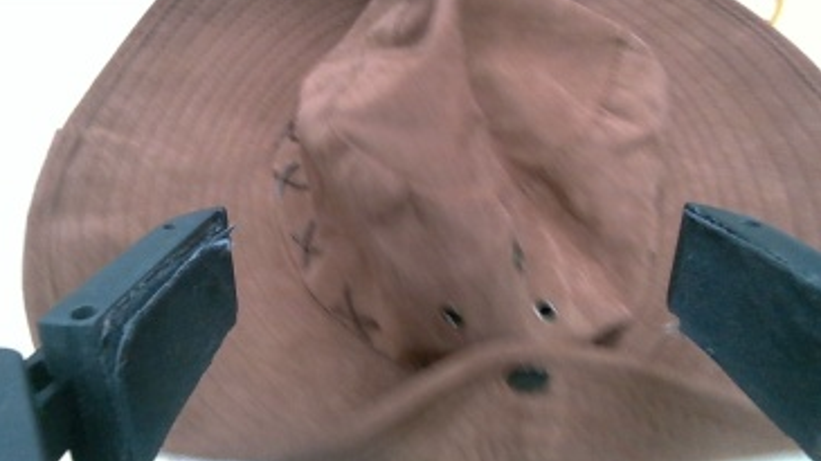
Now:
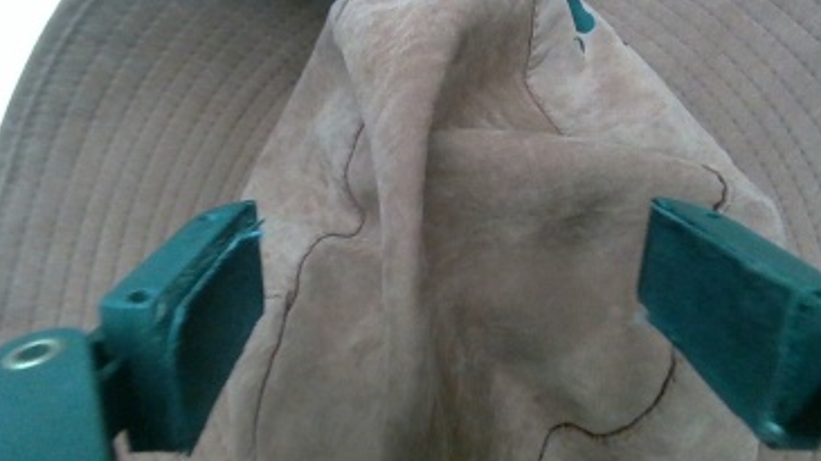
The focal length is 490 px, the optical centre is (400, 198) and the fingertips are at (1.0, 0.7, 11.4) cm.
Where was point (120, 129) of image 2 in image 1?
[223, 35]
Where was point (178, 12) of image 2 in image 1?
out of view
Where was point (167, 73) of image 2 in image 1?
[264, 7]
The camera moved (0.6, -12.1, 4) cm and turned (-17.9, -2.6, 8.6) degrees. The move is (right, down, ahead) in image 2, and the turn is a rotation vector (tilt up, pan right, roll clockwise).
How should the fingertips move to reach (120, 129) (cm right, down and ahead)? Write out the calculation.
In image 1: (223, 35)
Lens distortion: small
Without the rotation = (223, 35) rotated by (17.9, 2.6, -8.6) degrees = (183, -122)
Disparity in y = -122 - 129 = -251 px
Pixels from centre = -122 - 198 = -320 px
Depth = (focal length · move down - pixels from centre · move ahead) / disparity = (490 · (-12.1) - (-320) · 4) / (-251) = (-5929 - (-1280)) / (-251) = -4649 / (-251) = 18.5 cm
Right of the camera = (x - centre x) · depth / focal length = (120 - 400) · 18.5 / 490 = -10.6 cm
Down from the camera = (y - centre y) · depth / focal length = (129 - 198) · 18.5 / 490 = -2.6 cm
Offset = (right, down, depth) - fingertips = (-10.6, -2.6, 18.5) - (1.0, 0.7, 11.4) = (-11.6, -3.3, 7.1) cm
Between the fingers? no
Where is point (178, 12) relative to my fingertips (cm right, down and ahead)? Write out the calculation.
In image 1: out of view, so can't triangulate
Depth by eye ≈ 17.6 cm
Right of the camera = (x - centre x) · depth / focal length = (178 - 400) · 17.6 / 490 = -8.0 cm
Down from the camera = (y - centre y) · depth / focal length = (12 - 198) · 17.6 / 490 = -6.7 cm
Offset = (right, down, depth) - fingertips = (-8.0, -6.7, 17.6) - (1.0, 0.7, 11.4) = (-9.0, -7.4, 6.2) cm
Between the fingers? no
